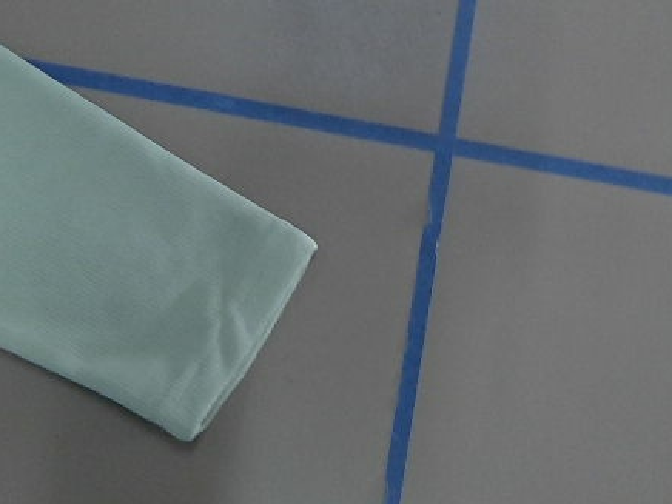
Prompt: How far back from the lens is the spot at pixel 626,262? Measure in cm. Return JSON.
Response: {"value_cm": 39.6}

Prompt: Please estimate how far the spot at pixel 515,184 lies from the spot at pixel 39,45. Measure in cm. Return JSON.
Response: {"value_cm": 27.0}

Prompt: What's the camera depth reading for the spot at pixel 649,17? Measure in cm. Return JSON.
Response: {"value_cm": 41.3}

